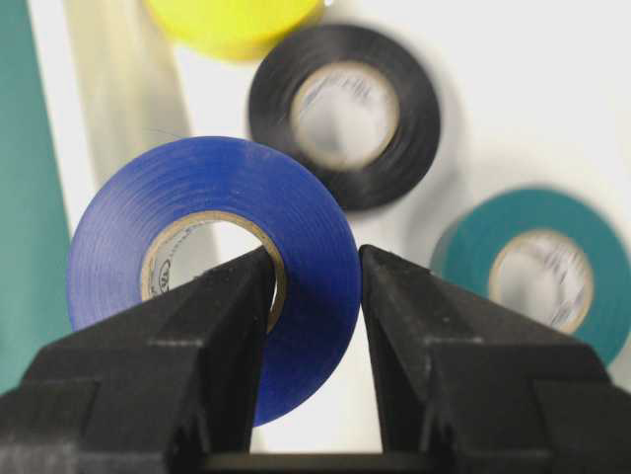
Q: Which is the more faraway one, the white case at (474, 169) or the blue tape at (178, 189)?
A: the white case
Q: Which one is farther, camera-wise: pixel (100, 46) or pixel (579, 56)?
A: pixel (579, 56)
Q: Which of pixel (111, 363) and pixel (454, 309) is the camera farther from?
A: pixel (454, 309)
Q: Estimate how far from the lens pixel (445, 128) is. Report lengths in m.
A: roughly 0.252 m
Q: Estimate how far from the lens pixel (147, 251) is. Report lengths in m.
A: roughly 0.136 m
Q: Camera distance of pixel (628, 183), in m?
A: roughly 0.254 m
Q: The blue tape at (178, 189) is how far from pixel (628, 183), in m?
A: roughly 0.194 m
